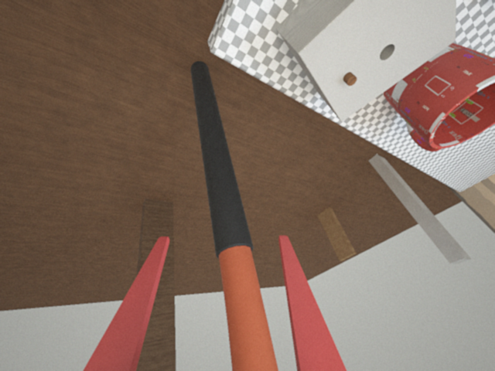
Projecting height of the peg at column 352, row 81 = 0.7 centimetres
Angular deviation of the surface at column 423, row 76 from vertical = 3 deg
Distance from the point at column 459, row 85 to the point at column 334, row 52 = 12.1 centimetres
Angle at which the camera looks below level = 37 deg
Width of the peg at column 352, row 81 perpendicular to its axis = 0.8 centimetres
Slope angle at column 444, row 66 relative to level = 88 deg
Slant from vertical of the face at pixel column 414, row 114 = 2 deg
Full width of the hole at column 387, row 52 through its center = 1.2 centimetres
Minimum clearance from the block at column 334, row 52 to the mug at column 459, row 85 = 2.8 centimetres
